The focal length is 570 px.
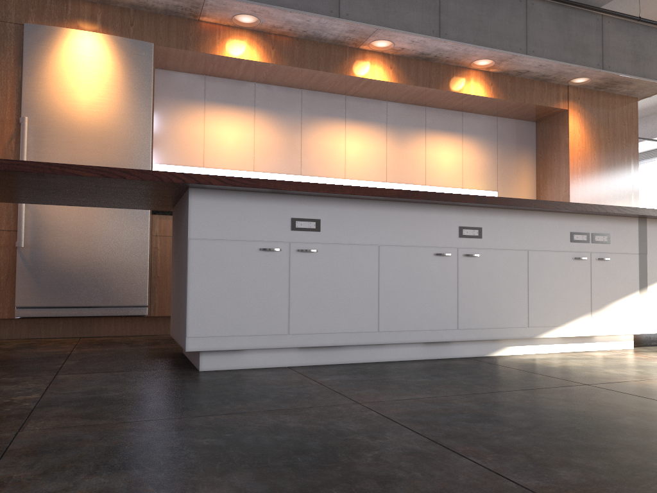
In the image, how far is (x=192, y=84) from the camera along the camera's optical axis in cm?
543

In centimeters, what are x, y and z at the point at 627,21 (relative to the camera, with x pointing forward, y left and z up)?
(621, -300, 259)

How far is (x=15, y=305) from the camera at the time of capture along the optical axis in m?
4.30

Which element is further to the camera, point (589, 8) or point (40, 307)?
point (589, 8)

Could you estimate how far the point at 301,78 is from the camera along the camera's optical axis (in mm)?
5554

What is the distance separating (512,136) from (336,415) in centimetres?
568

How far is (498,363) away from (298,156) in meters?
3.37

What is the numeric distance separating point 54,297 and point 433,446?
379cm

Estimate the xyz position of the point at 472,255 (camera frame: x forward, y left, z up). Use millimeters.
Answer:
(3392, -716, 22)

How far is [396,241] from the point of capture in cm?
322

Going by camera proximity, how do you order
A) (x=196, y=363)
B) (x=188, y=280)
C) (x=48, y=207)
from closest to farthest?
(x=188, y=280), (x=196, y=363), (x=48, y=207)

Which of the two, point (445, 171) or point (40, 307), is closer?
point (40, 307)

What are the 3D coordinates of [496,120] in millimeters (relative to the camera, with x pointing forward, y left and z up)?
(6769, -1717, 1650)

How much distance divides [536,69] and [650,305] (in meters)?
3.10

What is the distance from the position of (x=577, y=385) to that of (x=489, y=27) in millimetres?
4111

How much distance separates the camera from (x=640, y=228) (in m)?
3.95

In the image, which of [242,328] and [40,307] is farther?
[40,307]

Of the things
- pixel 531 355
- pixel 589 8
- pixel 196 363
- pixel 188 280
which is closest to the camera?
pixel 188 280

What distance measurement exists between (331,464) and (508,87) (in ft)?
18.4

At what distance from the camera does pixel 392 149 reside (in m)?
6.22

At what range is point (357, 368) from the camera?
2959 millimetres

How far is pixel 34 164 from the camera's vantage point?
244 centimetres

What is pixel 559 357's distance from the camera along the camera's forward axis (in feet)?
11.3
